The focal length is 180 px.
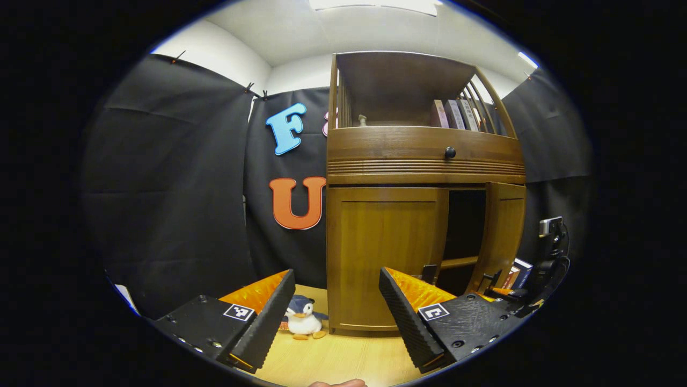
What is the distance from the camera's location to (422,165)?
13.04 inches

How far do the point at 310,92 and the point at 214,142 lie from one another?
65.0 cm

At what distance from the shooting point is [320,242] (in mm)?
879

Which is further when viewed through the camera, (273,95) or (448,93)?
(273,95)

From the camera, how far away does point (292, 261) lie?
0.893 meters

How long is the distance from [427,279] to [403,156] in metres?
0.336

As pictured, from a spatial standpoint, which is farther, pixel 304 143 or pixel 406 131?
pixel 304 143

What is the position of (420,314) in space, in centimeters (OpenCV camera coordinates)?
(4.0, 7.0, 6.2)

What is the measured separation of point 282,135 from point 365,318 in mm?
1004

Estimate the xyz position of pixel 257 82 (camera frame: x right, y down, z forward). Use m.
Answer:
(-0.796, -1.188, 1.124)

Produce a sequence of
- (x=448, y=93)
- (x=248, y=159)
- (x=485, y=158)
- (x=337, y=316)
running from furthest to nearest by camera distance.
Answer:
1. (x=248, y=159)
2. (x=448, y=93)
3. (x=337, y=316)
4. (x=485, y=158)

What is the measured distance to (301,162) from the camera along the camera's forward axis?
865 millimetres

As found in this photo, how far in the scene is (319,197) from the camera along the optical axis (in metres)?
0.859

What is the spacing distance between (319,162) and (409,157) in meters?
0.593

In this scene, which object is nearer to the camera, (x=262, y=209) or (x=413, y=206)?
(x=413, y=206)

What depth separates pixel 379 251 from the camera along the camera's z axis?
35.6 cm

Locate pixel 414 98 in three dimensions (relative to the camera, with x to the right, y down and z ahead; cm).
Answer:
(33.9, -52.2, 64.5)

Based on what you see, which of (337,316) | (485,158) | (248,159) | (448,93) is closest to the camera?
(485,158)

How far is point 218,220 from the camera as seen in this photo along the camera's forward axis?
607 mm

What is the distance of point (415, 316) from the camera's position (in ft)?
0.206

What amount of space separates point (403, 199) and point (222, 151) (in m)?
0.779

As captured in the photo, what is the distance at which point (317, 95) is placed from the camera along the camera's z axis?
86.2 centimetres

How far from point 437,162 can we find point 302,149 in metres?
0.704
